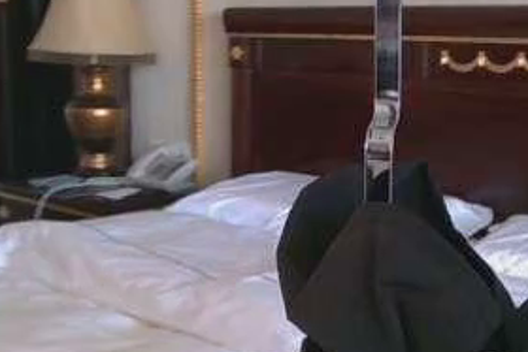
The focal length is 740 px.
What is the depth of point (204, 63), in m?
2.655
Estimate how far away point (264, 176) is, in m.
2.280
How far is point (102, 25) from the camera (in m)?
2.502
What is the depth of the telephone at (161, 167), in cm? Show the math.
Physical size ≈ 21.7 cm
Edge pixels: (131, 167), (195, 167)
Size in pixels = 195 - 131 = 64 px
Distance = focal length · physical size / size in pixels = 740 · 21.7 / 64 = 250.9 cm
